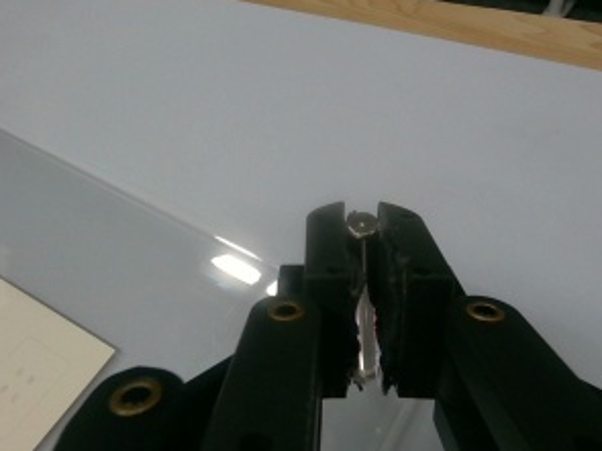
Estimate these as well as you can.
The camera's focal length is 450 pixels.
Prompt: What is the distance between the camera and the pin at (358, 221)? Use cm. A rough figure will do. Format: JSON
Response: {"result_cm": 10}

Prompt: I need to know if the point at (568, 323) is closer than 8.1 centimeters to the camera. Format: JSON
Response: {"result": false}

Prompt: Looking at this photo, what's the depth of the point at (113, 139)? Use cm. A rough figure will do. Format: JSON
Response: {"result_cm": 23}

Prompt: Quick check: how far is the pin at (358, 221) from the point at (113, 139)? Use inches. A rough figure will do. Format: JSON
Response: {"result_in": 7}

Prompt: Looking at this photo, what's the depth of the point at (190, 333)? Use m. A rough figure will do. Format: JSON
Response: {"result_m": 0.15}

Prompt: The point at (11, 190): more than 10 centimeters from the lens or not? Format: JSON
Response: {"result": true}

